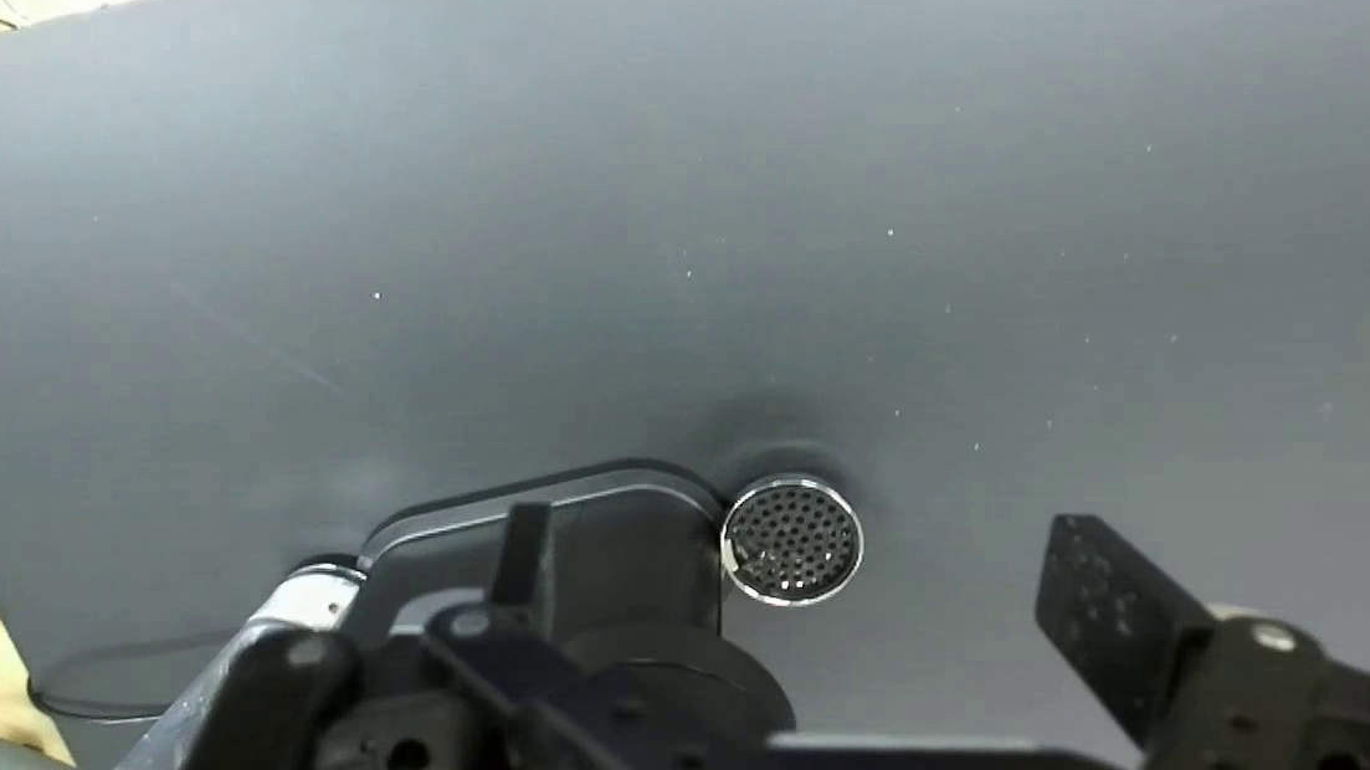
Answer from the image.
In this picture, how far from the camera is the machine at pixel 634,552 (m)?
~0.542 meters

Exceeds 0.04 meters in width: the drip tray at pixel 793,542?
yes

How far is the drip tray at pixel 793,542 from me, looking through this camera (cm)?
~58.0 centimeters

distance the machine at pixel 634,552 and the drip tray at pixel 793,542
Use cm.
~10.8 centimeters

